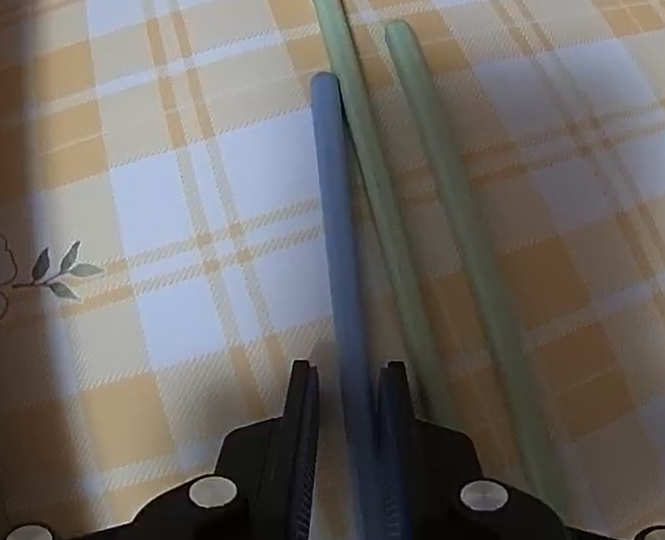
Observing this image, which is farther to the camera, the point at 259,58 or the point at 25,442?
the point at 259,58

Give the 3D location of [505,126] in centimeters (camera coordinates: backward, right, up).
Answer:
(-15.6, 4.7, 3.9)

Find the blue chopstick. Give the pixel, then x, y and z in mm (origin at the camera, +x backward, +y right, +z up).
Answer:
[341, 201], at (-145, 2, 16)

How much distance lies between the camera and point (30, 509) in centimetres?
12.1

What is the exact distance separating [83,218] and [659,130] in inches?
6.49

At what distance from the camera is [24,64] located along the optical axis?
160 millimetres

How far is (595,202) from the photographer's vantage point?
15.0cm

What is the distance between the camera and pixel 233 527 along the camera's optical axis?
7.6cm

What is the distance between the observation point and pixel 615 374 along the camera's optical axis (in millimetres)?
135

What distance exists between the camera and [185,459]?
127 millimetres

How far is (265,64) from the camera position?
161mm

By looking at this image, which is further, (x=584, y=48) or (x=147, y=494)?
(x=584, y=48)

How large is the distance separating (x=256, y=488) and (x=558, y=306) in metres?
0.090

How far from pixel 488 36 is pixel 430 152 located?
0.047 metres

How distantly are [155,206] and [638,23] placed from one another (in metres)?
0.164

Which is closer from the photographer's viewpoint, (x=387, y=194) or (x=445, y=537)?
(x=445, y=537)

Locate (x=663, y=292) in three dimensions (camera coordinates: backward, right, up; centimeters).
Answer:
(-14.2, 8.7, -0.7)

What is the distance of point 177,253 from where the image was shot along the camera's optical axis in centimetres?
14.2
